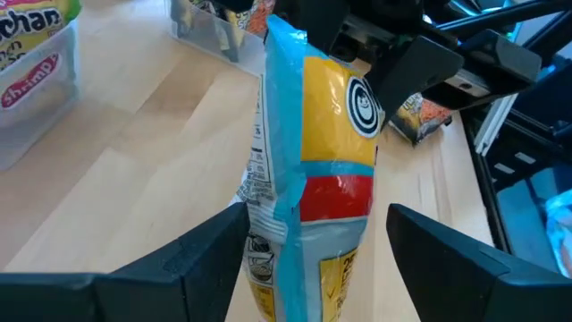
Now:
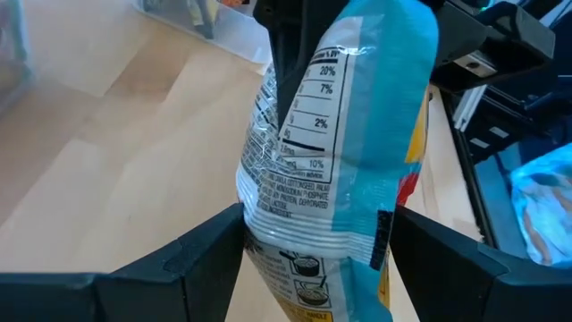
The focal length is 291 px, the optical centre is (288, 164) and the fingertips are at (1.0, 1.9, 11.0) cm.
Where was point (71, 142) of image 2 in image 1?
[105, 153]
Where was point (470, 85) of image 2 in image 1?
[468, 104]
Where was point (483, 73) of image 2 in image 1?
[478, 94]
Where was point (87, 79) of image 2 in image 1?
[123, 97]
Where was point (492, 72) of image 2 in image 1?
[485, 92]
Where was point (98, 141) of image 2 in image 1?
[130, 153]
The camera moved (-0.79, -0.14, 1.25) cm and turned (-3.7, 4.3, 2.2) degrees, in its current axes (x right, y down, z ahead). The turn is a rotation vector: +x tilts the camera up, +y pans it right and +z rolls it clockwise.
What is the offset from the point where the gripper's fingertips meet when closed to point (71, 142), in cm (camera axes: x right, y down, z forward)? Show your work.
In image 1: (105, 153)
Lens distortion: small
Corrected for the turn = (105, 153) rotated by (3.7, -4.3, -2.2) degrees = (71, 141)
Parallax in y = 141 − 142 = -1 px, too small to triangulate
Depth ≈ 23.2 cm
Right of the camera ≈ -17.6 cm
Down from the camera ≈ -1.7 cm
From the fingertips = (right, down, depth) − fingertips = (-17.6, -1.7, 23.2) − (1.0, 1.9, 11.0) = (-18.6, -3.6, 12.2) cm
Would the fingertips close on that exact spot? no
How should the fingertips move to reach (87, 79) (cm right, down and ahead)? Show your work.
In image 1: (123, 97)
Lens distortion: small
Corrected for the turn = (123, 97) rotated by (3.7, -4.3, -2.2) degrees = (87, 80)
Parallax in y = 80 − 79 = 1 px, too small to triangulate
Depth ≈ 26.6 cm
Right of the camera ≈ -18.7 cm
Down from the camera ≈ -7.9 cm
From the fingertips = (right, down, depth) − fingertips = (-18.7, -7.9, 26.6) − (1.0, 1.9, 11.0) = (-19.7, -9.8, 15.6) cm
Would the fingertips close on that exact spot? no
